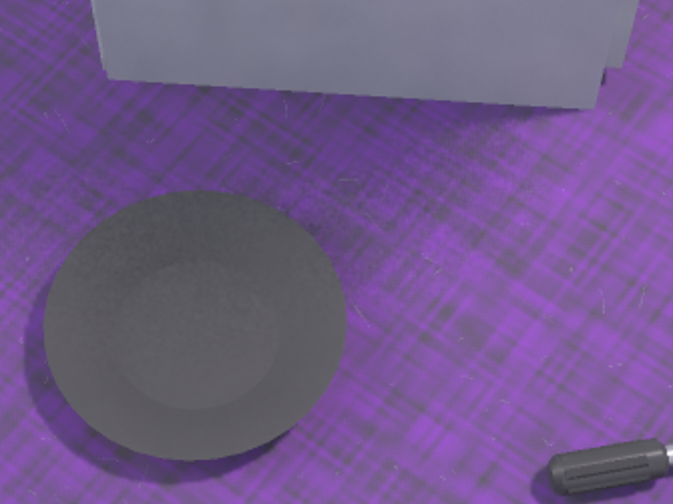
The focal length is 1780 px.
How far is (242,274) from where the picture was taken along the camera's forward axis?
0.844 meters

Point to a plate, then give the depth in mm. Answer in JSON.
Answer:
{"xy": [195, 326], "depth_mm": 830}

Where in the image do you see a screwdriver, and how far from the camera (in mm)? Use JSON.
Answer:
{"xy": [661, 456], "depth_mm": 786}

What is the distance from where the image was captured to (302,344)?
0.819 m

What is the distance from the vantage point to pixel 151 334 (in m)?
0.828

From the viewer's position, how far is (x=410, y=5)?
2.735 ft

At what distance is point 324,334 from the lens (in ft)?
2.681
